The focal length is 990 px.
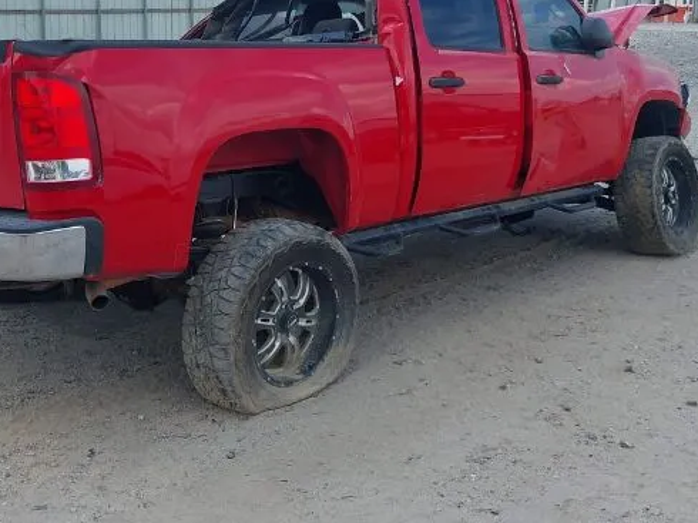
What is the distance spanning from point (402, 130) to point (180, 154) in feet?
4.22

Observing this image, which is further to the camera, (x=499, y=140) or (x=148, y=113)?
(x=499, y=140)

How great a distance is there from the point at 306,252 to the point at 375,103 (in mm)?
782

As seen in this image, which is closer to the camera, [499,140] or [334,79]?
[334,79]

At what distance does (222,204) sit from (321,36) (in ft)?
3.60

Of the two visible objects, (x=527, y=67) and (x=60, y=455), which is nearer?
(x=60, y=455)

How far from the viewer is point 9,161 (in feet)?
11.8

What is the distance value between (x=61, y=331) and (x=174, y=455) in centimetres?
156

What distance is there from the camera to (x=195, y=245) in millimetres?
4312

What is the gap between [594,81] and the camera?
5.95 meters

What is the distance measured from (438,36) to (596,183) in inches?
79.4

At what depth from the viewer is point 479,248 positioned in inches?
269

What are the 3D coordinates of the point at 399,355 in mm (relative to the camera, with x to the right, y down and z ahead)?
(246, 455, 4881)

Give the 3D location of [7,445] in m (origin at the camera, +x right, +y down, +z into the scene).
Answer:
(-1.34, 0.72, 3.93)

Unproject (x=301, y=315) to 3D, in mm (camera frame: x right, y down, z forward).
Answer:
(-212, 239, 4444)

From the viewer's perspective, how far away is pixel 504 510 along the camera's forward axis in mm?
3469

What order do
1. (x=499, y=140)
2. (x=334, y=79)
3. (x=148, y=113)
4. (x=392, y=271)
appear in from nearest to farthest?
(x=148, y=113) < (x=334, y=79) < (x=499, y=140) < (x=392, y=271)

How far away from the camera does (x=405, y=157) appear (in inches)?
185

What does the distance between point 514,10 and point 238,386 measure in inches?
108

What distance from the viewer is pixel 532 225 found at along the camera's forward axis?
754 centimetres

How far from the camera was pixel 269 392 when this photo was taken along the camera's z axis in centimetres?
418

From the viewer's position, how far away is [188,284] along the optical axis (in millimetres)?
4150

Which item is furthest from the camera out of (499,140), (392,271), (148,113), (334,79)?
(392,271)
